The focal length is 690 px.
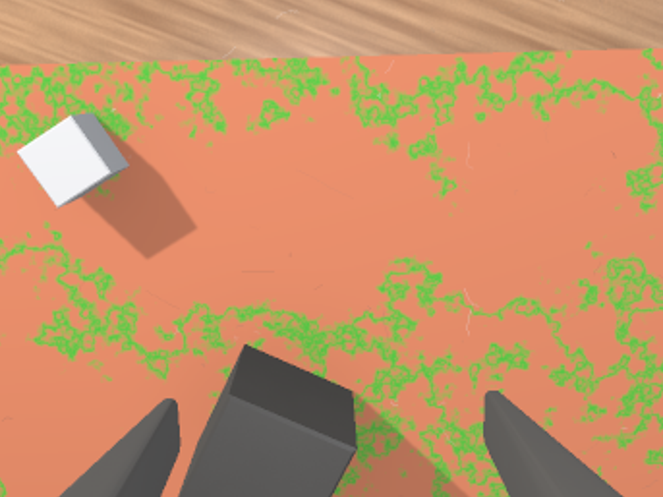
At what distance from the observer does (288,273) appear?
10.73 inches

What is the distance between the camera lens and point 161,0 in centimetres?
24.9

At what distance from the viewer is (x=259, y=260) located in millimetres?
271

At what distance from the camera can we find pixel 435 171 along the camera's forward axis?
263 mm

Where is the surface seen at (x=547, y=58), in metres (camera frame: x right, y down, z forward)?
(0.080, -0.070, 0.254)

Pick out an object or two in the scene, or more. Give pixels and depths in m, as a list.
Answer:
- cube [72, 159]: 0.238 m

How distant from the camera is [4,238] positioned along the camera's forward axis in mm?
269

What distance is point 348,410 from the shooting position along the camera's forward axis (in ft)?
0.865

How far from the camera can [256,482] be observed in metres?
0.240

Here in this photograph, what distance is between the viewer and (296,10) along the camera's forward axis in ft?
0.820

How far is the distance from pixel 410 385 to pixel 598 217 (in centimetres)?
10.1

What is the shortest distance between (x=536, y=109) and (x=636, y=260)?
2.90 inches

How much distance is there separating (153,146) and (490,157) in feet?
0.420

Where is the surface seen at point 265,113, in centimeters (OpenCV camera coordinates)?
(-2.5, -5.1, 25.8)
